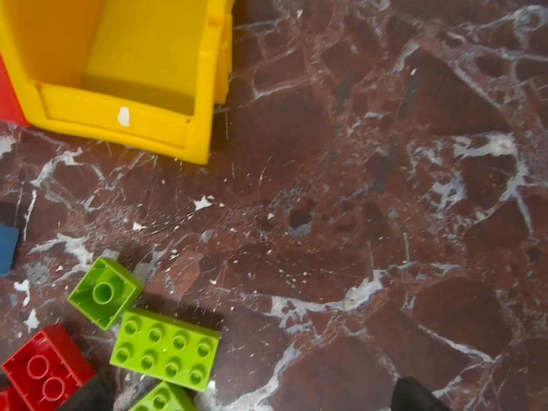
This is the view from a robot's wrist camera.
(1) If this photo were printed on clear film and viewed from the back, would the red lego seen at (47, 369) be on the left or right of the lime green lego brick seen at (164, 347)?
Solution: right
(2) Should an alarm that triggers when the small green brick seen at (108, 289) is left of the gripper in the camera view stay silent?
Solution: no
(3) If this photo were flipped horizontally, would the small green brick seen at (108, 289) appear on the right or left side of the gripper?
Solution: right
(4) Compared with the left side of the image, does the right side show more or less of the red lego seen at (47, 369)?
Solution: less
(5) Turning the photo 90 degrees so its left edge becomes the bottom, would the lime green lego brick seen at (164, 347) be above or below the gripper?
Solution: below
